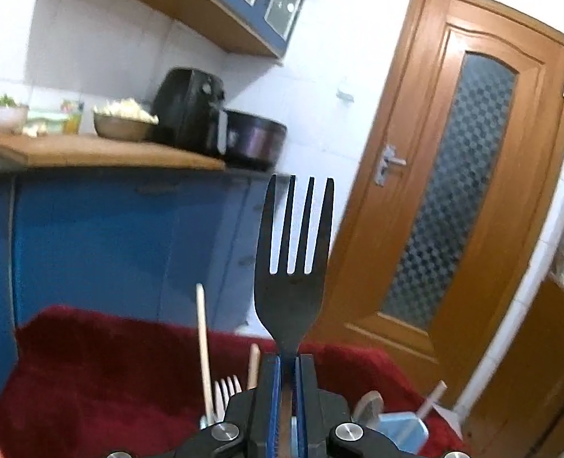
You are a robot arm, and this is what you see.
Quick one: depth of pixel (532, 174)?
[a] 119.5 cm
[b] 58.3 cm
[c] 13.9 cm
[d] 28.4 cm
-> [a]
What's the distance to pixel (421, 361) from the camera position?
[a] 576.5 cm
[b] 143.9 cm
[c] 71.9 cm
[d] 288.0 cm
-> [b]
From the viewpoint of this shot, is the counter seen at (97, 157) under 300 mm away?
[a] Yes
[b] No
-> [b]
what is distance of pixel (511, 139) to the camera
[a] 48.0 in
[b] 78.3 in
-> [a]
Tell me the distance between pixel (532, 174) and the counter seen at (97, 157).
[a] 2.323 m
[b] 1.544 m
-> [b]
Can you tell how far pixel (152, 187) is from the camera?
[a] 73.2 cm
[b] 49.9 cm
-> [a]
